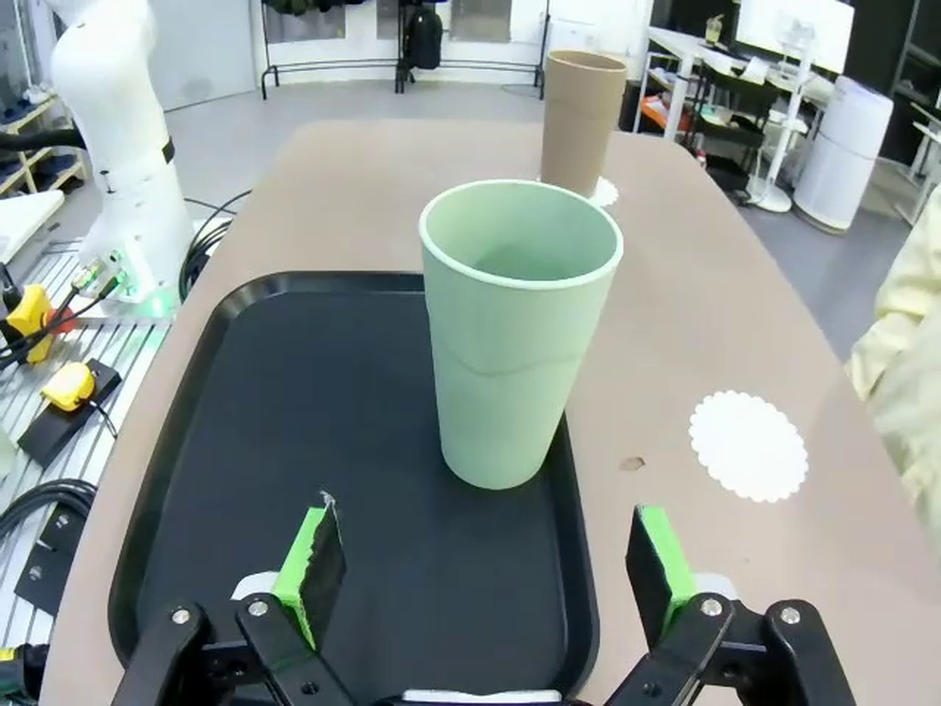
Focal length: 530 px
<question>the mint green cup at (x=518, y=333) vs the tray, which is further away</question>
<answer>the tray</answer>
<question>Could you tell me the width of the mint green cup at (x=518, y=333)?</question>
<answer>7.4cm</answer>
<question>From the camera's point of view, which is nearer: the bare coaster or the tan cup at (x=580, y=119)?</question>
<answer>the bare coaster</answer>
